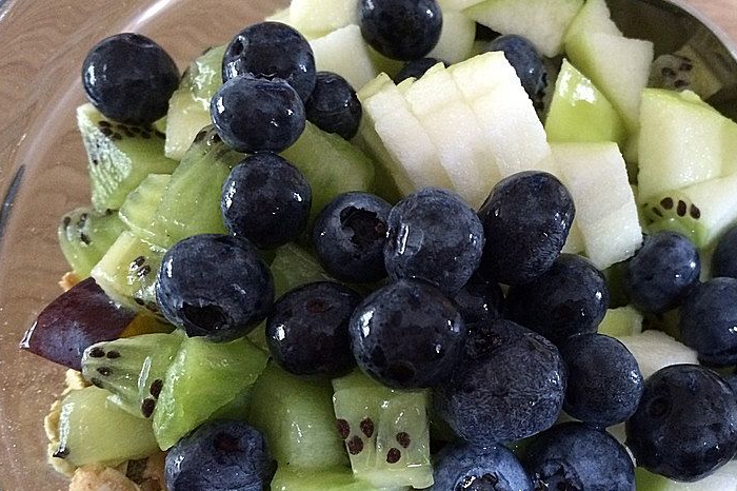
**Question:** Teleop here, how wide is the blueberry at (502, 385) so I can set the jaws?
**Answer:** Approximately 1.5 cm

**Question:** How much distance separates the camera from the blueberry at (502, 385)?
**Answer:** Approximately 14.2 cm

